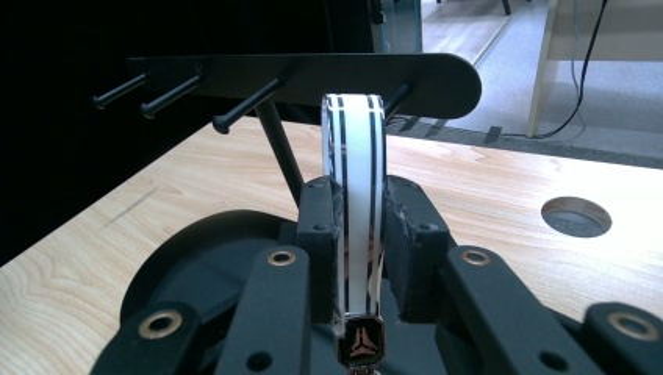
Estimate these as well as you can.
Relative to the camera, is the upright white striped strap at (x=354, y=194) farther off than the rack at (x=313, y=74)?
Nope.
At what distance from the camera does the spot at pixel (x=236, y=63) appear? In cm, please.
17.6 centimeters.
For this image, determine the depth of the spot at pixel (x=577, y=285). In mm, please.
243 millimeters.
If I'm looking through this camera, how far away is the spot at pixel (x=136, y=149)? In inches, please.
38.8 inches.
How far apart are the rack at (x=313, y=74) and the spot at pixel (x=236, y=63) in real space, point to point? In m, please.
0.052 meters.
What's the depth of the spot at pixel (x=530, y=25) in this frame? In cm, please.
242.1 centimeters.
